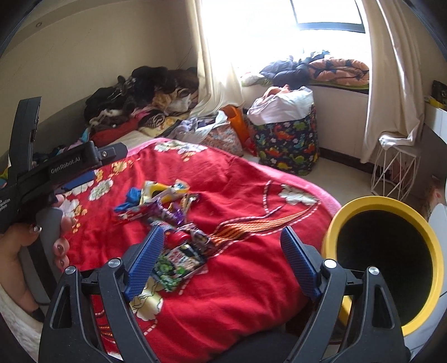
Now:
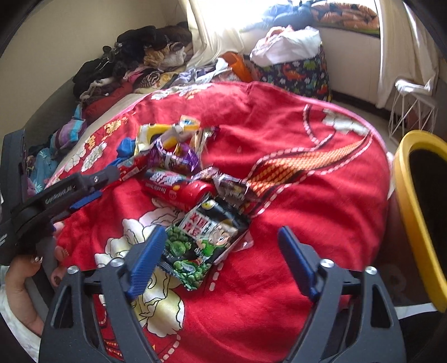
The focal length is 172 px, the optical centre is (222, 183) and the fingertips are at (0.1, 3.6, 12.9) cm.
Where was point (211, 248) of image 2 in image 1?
[183, 270]
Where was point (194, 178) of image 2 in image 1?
[179, 229]
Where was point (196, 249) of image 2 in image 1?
[175, 270]
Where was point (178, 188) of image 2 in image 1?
[168, 234]
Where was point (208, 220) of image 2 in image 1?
[183, 255]
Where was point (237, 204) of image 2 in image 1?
[202, 249]
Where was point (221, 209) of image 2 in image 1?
[192, 250]
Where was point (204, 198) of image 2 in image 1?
[183, 242]
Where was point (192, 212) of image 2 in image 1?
[175, 249]
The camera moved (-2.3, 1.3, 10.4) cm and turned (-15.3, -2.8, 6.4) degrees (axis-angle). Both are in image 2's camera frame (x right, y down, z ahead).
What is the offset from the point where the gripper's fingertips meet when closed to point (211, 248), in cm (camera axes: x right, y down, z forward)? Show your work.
Same point in image 1: (183, 270)
Lens distortion: too large to triangulate
Depth ~ 12.0 cm
Right of the camera ~ -0.8 cm
Down from the camera ~ 4.8 cm
From the fingertips = (right, down, depth) - fingertips = (-0.8, 4.8, 12.0) - (0.1, 3.6, 12.9) = (-0.9, 1.2, -0.9) cm
Between the fingers? yes
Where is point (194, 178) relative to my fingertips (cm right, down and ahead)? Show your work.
Same point in image 1: (179, 229)
Lens distortion: small
Corrected for the turn = (179, 229) rotated by (15.3, 2.8, -6.4) degrees = (192, 186)
Shift in y = 186 - 178 = 8 px, too small to triangulate
Depth ~ 18.0 cm
Right of the camera = (x - centre x) * depth / focal length = (194 - 222) * 18.0 / 172 = -2.9 cm
Down from the camera = (y - centre y) * depth / focal length = (178 - 183) * 18.0 / 172 = -0.5 cm
From the fingertips = (right, down, depth) - fingertips = (-2.9, -0.5, 18.0) - (0.1, 3.6, 12.9) = (-3.0, -4.1, 5.1) cm
Between the fingers? no
